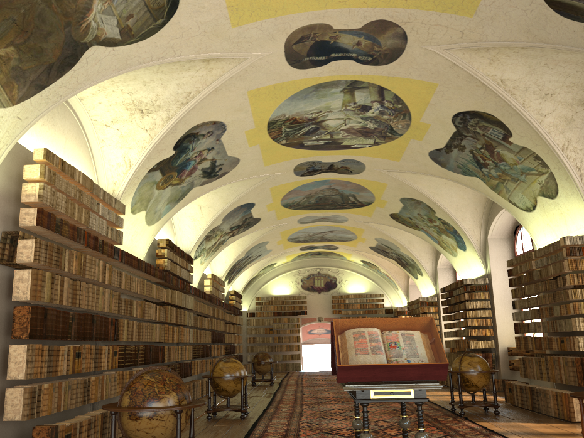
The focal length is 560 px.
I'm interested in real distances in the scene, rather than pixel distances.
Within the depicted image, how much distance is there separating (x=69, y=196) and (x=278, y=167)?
9.22 metres

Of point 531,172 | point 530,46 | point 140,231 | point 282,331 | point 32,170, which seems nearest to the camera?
point 32,170

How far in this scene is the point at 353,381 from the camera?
640 cm

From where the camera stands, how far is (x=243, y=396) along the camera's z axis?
1299cm

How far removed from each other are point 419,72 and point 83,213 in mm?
7452

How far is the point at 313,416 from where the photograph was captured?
42.6 ft

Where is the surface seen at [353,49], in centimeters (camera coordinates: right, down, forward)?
(124, -344, 1135)

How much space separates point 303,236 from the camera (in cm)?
3045

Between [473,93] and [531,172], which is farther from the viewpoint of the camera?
[531,172]

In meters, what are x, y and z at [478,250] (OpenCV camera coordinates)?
(6.73, 1.12, 20.19)

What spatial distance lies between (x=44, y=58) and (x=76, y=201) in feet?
9.47

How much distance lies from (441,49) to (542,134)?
317 cm

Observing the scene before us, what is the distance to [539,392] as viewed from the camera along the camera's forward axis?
12.8m

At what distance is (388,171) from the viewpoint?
18643 millimetres

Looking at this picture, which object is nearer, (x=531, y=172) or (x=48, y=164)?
(x=48, y=164)

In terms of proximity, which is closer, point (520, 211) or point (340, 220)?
point (520, 211)

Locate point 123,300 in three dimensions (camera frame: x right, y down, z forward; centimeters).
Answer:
(-372, 179, 1220)

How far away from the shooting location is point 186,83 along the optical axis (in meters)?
11.4

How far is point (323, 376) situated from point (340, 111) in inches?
733

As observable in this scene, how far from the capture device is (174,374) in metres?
7.25

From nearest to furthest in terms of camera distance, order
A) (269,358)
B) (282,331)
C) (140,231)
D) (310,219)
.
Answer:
(140,231), (269,358), (310,219), (282,331)

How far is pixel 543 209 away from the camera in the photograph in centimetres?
1440

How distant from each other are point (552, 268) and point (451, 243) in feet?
31.0
